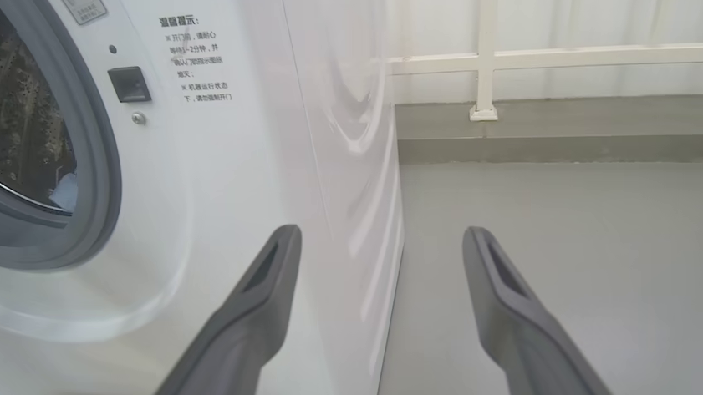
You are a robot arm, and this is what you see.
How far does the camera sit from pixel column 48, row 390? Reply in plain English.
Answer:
From where the picture was taken, pixel column 48, row 390 is about 19.6 in away.
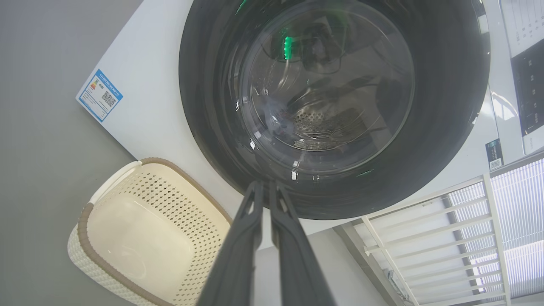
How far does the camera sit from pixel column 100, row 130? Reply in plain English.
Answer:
From where the picture was taken, pixel column 100, row 130 is about 19.0 in away.
